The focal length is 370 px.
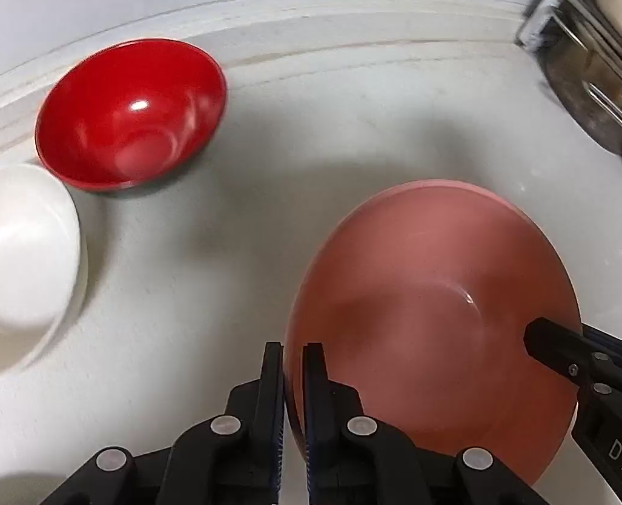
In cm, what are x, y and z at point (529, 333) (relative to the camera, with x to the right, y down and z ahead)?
(9.6, 3.5, 14.1)

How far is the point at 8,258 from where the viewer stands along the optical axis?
19.5 centimetres

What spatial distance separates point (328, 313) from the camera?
0.487ft

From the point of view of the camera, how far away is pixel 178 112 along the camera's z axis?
233mm

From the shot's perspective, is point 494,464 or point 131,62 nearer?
point 494,464

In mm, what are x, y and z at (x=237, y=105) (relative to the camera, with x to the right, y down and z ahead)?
(-57, -116, 273)

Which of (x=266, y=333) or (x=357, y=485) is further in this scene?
(x=266, y=333)

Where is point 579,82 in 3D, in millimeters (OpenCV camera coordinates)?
(329, -207, 330)

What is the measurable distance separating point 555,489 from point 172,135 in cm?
40.1

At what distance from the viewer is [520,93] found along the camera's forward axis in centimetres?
35.8

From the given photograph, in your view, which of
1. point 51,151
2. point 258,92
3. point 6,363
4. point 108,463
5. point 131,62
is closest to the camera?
point 108,463

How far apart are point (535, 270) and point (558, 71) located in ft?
1.296

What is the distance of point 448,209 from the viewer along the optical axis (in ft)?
0.492

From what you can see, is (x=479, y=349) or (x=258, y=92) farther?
(x=258, y=92)

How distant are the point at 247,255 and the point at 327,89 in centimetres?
16.3

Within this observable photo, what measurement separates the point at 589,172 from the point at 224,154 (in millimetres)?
396

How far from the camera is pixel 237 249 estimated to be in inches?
9.14

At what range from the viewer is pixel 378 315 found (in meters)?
0.159

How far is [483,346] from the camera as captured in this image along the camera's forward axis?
15.8 cm

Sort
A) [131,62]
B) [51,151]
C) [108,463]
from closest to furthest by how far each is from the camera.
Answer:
[108,463] → [51,151] → [131,62]

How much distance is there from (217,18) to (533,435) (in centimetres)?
33.1

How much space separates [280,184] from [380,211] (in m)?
0.125

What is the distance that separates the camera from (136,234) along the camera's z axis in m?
0.223
